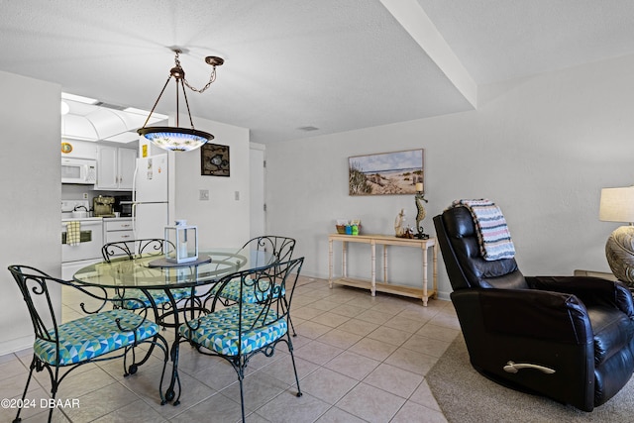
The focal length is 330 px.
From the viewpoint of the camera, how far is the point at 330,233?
16.1 ft

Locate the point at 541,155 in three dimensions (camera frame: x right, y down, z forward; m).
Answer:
(2.21, -0.56, 3.24)

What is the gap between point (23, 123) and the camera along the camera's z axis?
8.61 feet

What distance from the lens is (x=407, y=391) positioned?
2008mm

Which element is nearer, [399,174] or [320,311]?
[320,311]

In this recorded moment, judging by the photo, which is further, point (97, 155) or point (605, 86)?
point (97, 155)

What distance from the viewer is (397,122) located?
419 centimetres

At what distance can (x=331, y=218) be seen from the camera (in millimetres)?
4914

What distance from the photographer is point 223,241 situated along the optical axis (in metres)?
4.22

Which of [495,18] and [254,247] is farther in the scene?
[254,247]

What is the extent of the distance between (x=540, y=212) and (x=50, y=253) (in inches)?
177

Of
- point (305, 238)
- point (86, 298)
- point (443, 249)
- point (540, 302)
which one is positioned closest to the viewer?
point (540, 302)

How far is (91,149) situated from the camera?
17.5ft

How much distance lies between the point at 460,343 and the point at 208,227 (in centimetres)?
299

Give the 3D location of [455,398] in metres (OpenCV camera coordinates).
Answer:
(0.81, 1.09, 1.92)

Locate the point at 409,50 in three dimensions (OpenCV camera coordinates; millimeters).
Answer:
(641, -1117, 2277)

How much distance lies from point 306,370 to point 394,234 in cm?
238

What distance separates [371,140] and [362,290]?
79.6 inches

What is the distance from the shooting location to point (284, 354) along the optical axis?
2510 mm

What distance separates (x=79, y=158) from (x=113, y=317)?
4.40 metres

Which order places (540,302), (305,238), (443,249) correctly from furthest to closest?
(305,238)
(443,249)
(540,302)

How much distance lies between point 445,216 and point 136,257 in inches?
92.4

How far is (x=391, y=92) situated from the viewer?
3129mm
